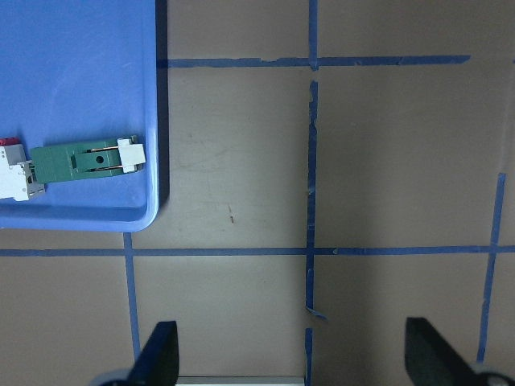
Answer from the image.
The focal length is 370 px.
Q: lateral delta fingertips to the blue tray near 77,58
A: It comes to 9.1 inches to the left.
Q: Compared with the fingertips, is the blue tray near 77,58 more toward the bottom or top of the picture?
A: The blue tray near 77,58 is closer to the top edge than the fingertips.
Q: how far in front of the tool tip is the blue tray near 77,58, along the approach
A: 12.0 inches in the pointing direction.
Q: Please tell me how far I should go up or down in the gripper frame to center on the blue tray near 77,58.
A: You'd move 7.3 inches up.
